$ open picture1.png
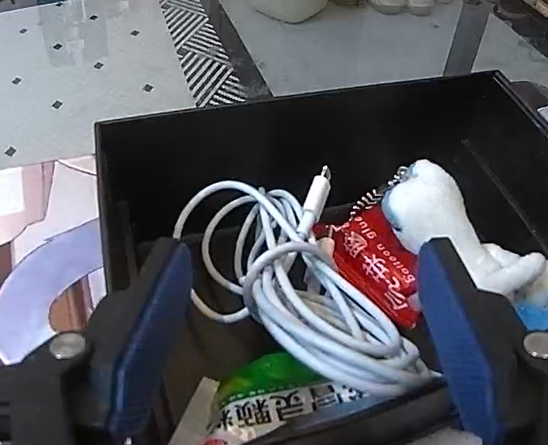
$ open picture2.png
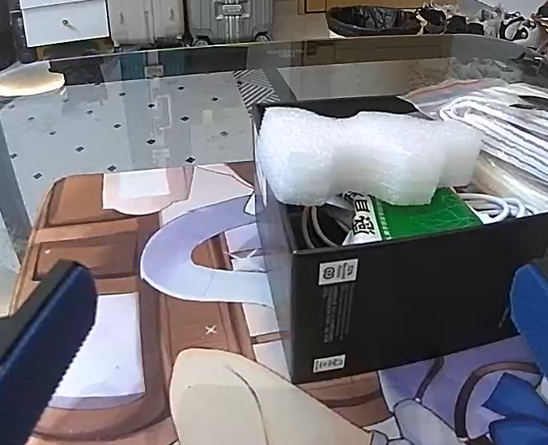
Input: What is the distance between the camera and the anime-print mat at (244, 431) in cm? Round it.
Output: About 18 centimetres
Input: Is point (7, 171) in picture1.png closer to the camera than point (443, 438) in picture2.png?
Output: No
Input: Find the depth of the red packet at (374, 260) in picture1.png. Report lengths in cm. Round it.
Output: About 19 centimetres
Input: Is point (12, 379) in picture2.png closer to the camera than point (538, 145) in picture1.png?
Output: Yes
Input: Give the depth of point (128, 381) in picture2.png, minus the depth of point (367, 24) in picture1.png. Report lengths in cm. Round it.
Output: -19 centimetres
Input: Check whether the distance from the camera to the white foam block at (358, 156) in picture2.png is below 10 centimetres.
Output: No
